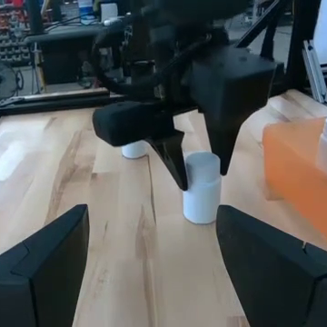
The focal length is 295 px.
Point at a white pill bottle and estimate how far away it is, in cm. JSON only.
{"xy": [202, 189], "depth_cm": 30.4}
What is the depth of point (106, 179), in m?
0.410
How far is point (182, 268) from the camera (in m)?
0.276
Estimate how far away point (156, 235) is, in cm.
31.3
